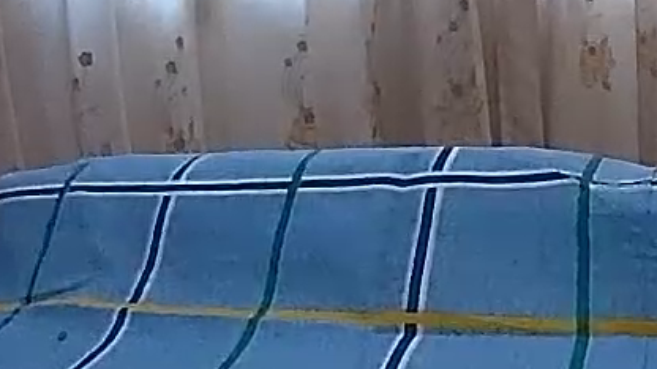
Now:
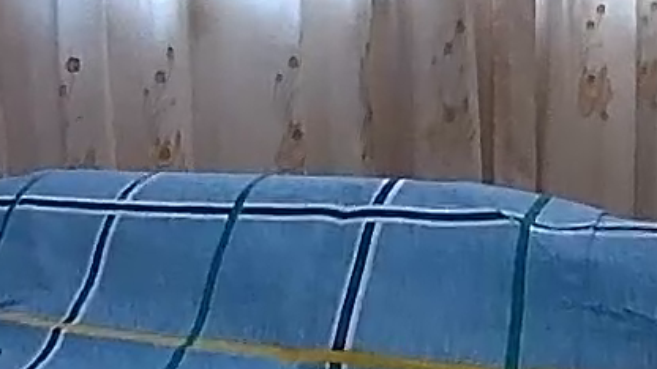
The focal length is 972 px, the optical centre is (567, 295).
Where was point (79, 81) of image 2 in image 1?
[92, 74]
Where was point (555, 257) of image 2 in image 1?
[616, 212]
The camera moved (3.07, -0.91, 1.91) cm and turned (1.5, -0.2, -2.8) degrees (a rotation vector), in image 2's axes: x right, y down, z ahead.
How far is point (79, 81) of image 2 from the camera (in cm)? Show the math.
Same point in image 1: (92, 74)
Lens distortion: too large to triangulate
Estimated depth ~ 109.0 cm
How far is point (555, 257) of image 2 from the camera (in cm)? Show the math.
Same point in image 1: (616, 212)
Lens distortion: small
Corrected for the turn = (616, 212) rotated by (-1.5, 0.2, 2.8) degrees = (623, 240)
Shift in x = 623 - 555 = 68 px
Pixels from centre = 623 - 567 = 56 px
Depth = (focal length * move right - pixels from centre * move ahead) / shift = (972 * 3.07 - 56 * 1.91) / 68 = (2984.04 - 106.96) / 68 = 2877.08 / 68 = 42.3 cm
